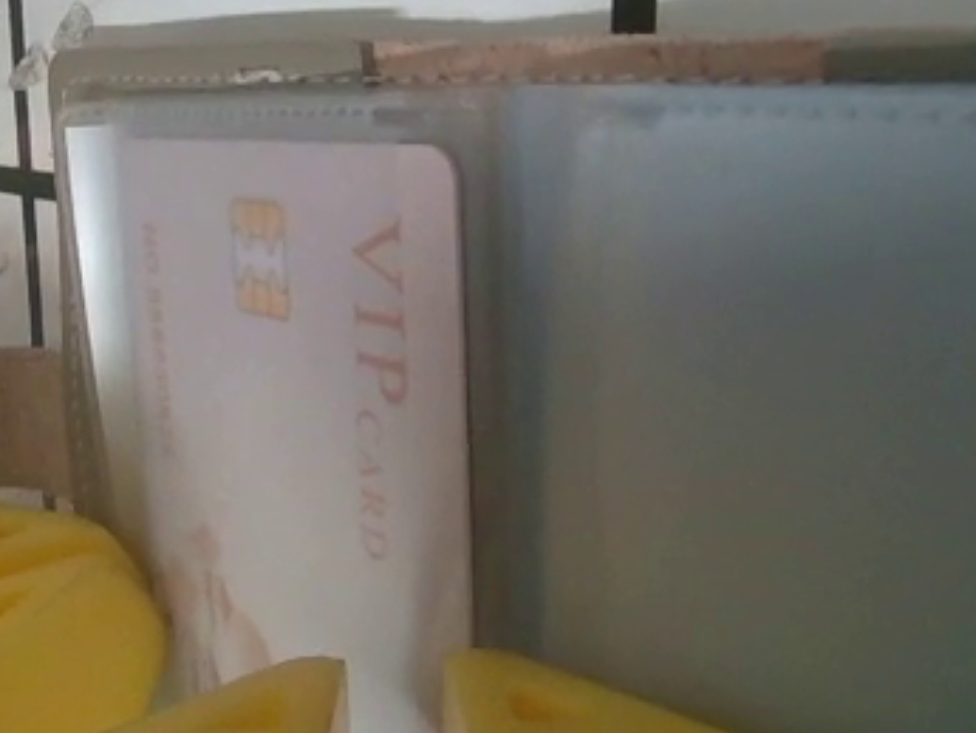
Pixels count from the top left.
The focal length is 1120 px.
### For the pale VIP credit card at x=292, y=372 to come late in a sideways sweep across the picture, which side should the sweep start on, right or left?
Right

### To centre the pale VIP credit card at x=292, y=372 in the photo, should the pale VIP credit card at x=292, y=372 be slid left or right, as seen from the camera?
Right

